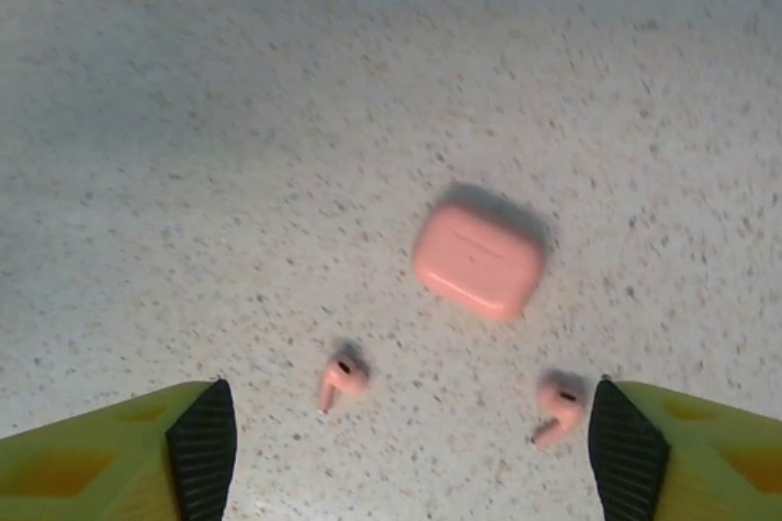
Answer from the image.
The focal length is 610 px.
Input: The salmon-pink charging case at (473, 261): how far in front of the fingers, along the direction the hand points (inches)? Answer in JSON.
Output: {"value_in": 6.6}
Input: What lateral offset separates the salmon-pink charging case at (473, 261) from the gripper's fingertips (inches)? Answer in JSON. Count right as positive.
Output: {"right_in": 1.2}
